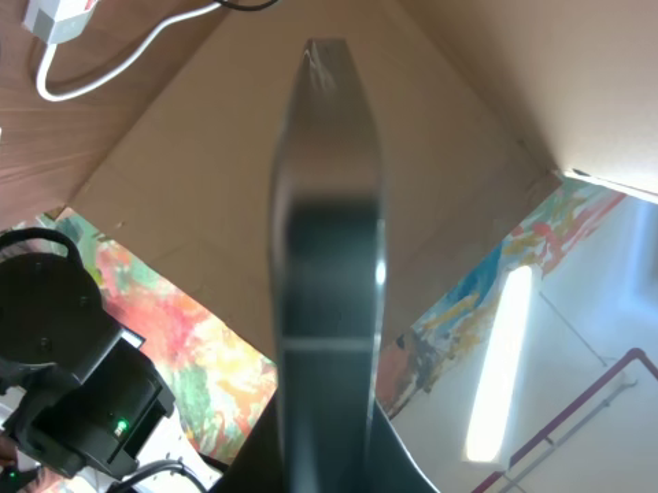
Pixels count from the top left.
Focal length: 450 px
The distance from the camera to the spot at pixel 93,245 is 2.35 meters.
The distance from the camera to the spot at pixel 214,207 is 0.97 meters.
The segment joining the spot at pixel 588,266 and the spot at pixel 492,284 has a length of 0.58 meters.
